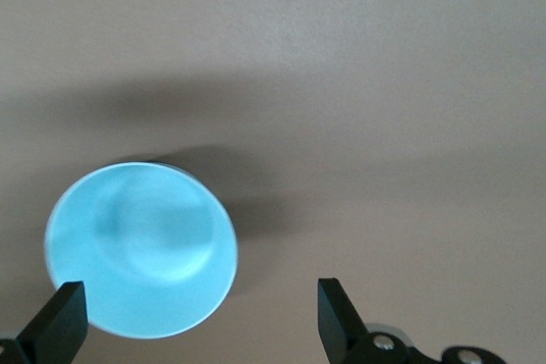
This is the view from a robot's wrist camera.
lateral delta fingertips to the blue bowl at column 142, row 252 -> 54 millimetres to the left.
